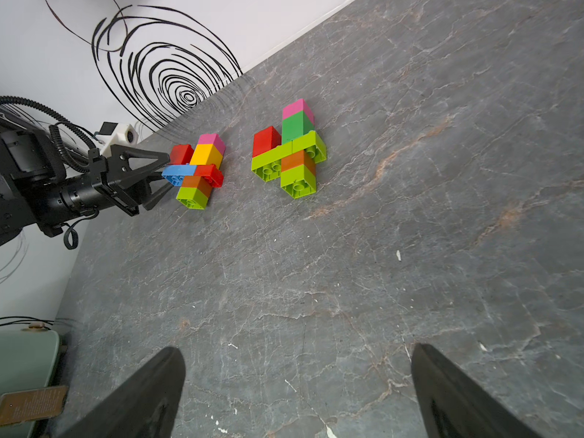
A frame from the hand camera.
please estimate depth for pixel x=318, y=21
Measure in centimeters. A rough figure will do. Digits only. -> 41
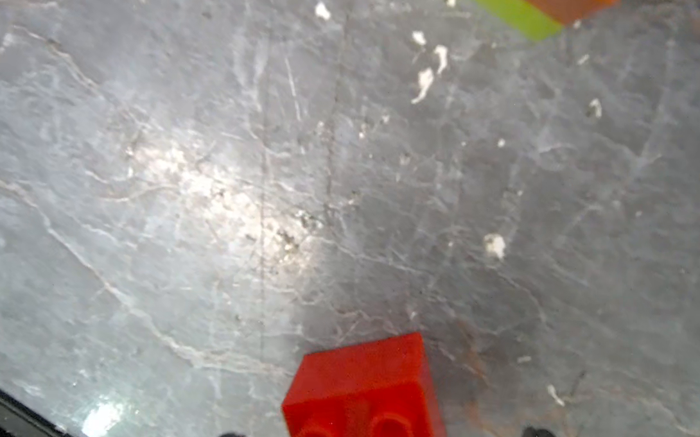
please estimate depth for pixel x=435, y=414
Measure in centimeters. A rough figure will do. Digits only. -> 10
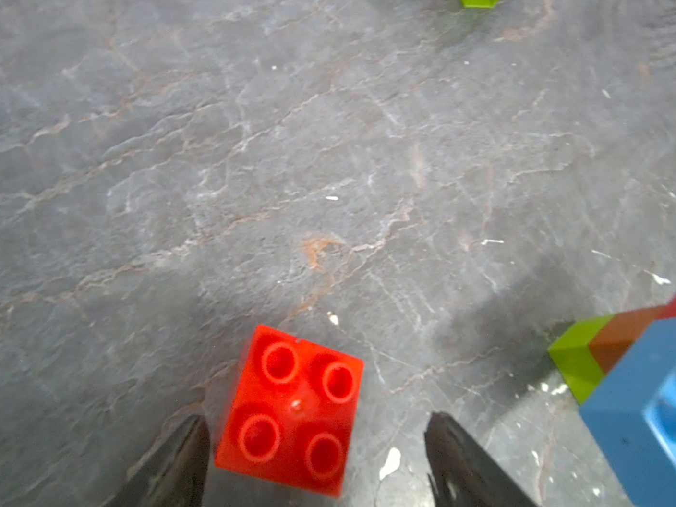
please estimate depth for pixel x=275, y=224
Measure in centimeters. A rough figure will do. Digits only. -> 14
